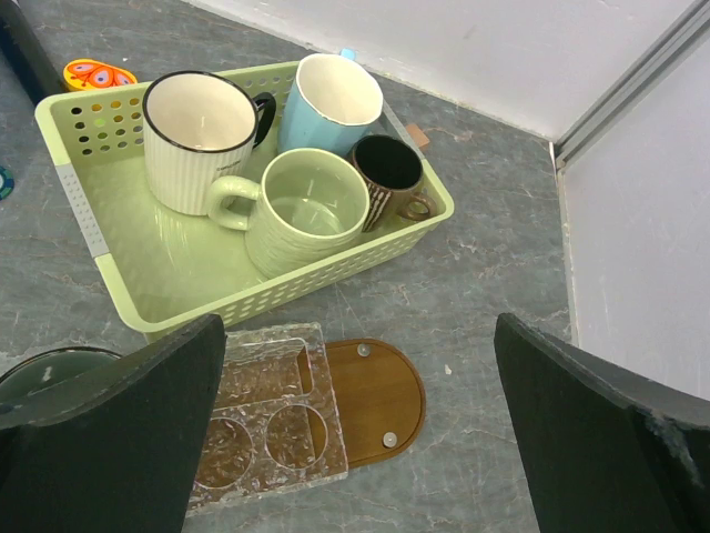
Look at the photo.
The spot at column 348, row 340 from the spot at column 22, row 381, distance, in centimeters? About 23 centimeters, straight-line.
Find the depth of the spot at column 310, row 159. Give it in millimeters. 417 millimeters or so.
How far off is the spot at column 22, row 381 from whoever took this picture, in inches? 10 inches or so.
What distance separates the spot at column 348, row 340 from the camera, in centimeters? 41 centimeters, roughly.
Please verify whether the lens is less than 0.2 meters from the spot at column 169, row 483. Yes
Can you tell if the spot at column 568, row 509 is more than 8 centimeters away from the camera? Yes
